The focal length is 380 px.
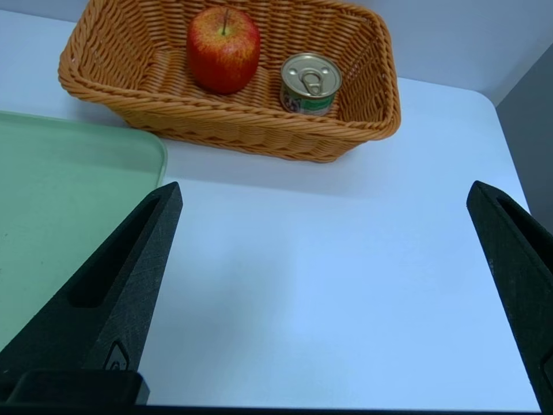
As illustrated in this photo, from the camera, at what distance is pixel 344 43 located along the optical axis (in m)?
0.436

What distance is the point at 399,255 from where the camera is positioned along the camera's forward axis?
14.30 inches

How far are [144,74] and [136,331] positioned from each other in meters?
0.399

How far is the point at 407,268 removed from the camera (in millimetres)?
357

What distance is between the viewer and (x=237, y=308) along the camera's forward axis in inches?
12.40

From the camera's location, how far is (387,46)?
15.28 inches

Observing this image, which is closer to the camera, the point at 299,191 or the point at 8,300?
the point at 8,300

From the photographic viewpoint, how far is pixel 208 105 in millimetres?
309

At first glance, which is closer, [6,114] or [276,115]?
[276,115]

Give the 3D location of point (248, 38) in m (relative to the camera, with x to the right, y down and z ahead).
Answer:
(-0.028, -0.170, 0.377)

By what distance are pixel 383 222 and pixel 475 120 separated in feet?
0.750

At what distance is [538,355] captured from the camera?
8.0 centimetres

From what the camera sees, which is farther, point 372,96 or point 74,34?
point 372,96

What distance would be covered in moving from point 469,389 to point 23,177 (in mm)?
434

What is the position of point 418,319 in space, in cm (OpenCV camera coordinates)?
(12.9, 10.1, 33.1)

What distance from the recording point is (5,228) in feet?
1.056

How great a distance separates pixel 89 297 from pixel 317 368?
0.255 m
